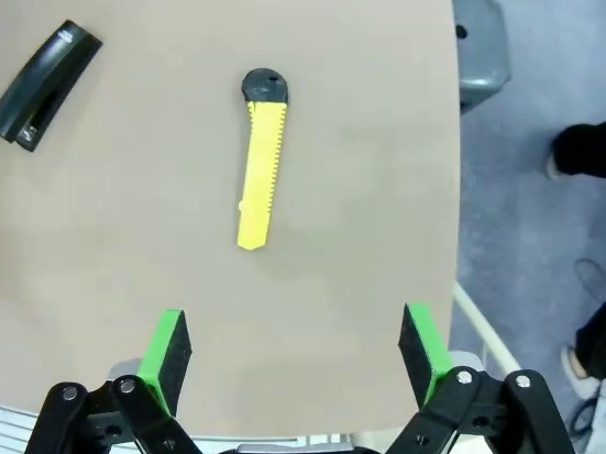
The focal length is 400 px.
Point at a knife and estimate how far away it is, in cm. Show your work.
Location: (259, 163)
Edges: (260, 248), (265, 69)
Size in pixels = √((265 − 260)² + (248 − 69)²) = 179 px
Physical size ≈ 14.5 cm
Distance from the camera = focal length × physical size ÷ size in pixels = 400 × 14.5 ÷ 179 = 32.4 cm
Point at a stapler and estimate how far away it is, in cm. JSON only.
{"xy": [43, 84], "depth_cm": 26.7}
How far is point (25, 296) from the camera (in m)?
0.320
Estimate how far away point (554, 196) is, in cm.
125.1
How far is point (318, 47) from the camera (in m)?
0.321
